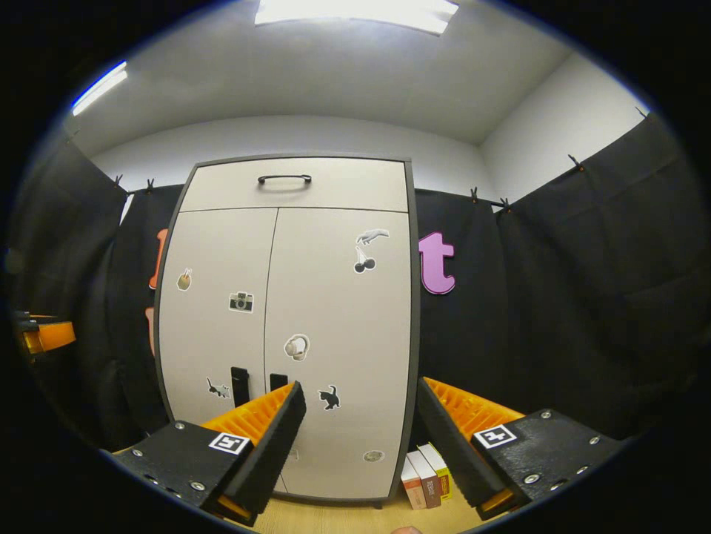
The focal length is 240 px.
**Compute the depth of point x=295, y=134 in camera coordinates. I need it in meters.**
1.614 m

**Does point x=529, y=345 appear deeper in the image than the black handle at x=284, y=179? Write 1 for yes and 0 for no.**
1

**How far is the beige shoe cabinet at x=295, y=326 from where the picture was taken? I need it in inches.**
14.4 in

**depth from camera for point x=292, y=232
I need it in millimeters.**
410 mm

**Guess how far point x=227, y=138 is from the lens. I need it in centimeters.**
152.1 cm

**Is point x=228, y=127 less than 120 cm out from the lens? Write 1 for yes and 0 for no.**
0

